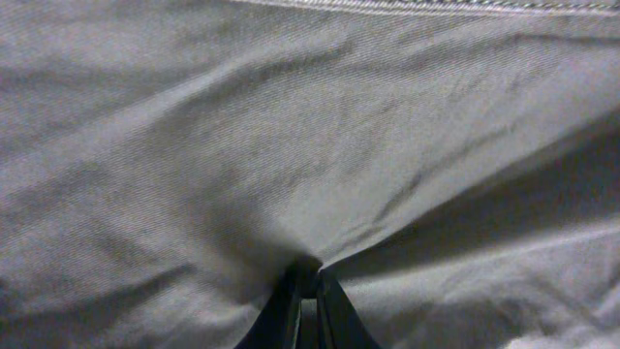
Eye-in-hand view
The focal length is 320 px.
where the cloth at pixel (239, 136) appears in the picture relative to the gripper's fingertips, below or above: above
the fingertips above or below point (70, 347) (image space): above
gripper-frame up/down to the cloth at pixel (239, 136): 47 millimeters up
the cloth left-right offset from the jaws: 17 millimeters left
